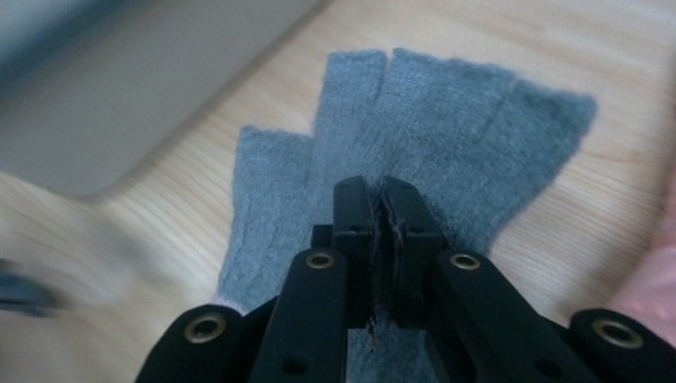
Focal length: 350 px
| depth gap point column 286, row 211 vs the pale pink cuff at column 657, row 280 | 5.7 centimetres |
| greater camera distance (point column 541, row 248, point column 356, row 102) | Point column 356, row 102 |
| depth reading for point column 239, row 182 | 18.0 centimetres |
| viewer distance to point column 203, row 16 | 16.6 centimetres |
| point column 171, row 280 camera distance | 16.5 centimetres |
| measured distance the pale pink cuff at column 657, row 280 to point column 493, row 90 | 11.2 centimetres |
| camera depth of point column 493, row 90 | 18.5 centimetres |
